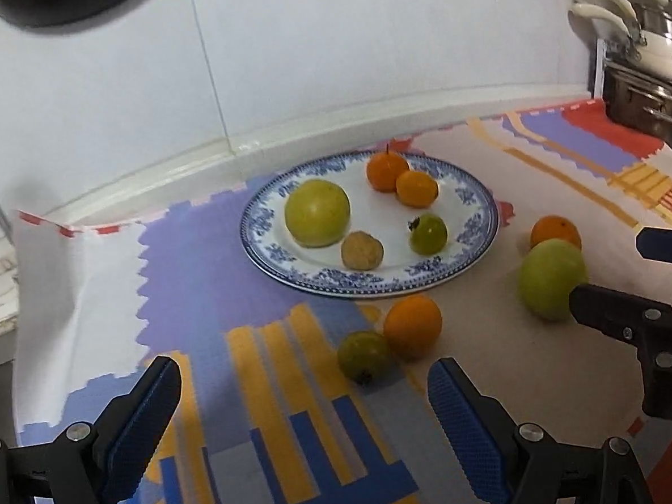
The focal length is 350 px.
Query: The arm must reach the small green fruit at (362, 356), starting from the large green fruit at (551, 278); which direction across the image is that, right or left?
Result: left
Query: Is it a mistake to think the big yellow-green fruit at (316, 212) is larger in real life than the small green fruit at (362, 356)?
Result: no
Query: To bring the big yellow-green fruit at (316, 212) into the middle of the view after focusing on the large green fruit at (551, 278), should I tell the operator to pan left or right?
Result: left
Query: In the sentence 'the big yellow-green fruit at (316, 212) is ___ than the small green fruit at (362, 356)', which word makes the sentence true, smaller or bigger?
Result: bigger
